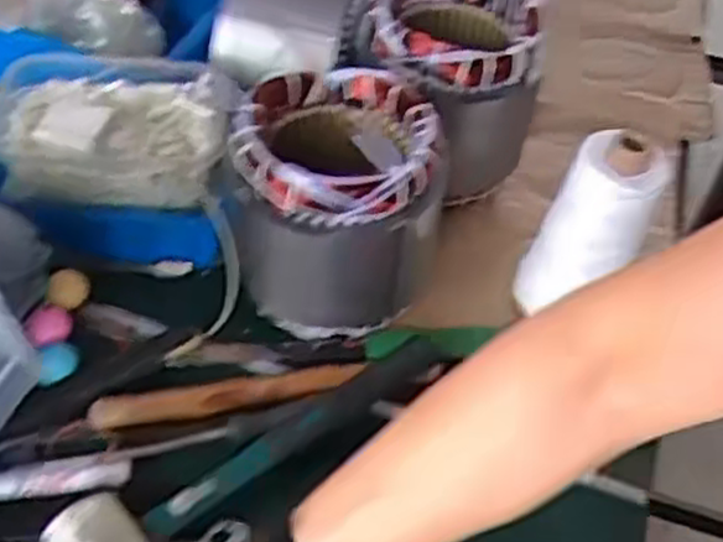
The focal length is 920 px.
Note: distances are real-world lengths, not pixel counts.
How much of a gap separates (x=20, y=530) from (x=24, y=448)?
61 millimetres

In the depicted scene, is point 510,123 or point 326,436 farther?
point 510,123

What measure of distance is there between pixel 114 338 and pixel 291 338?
0.430 ft

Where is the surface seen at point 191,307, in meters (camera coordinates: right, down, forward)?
(-0.138, 0.030, 0.747)

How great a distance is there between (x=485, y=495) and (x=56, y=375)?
368 millimetres

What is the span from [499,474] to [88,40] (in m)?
0.573

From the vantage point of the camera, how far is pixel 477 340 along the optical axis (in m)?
0.707

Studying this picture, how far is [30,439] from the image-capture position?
631mm

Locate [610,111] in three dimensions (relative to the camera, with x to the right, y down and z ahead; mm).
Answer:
(251, -160, 927)

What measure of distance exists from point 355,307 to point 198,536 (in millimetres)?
199

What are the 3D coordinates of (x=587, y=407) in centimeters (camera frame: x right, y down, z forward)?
(9.2, 5.6, 37.8)

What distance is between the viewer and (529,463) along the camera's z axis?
0.389m

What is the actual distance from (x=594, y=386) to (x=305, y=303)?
1.120ft

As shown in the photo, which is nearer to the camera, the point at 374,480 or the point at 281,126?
the point at 374,480

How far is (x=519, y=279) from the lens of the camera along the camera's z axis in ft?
2.483

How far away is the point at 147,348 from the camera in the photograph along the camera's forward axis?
2.232 ft

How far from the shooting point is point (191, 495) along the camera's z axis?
0.584m

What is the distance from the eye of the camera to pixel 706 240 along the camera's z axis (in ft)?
1.179

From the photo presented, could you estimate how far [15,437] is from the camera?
0.629 metres

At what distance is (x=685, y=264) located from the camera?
36.2cm

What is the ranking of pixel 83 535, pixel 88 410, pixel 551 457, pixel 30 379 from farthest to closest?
pixel 88 410 > pixel 83 535 > pixel 30 379 > pixel 551 457

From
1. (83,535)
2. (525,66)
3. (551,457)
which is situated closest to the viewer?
(551,457)

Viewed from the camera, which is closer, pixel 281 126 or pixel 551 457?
pixel 551 457
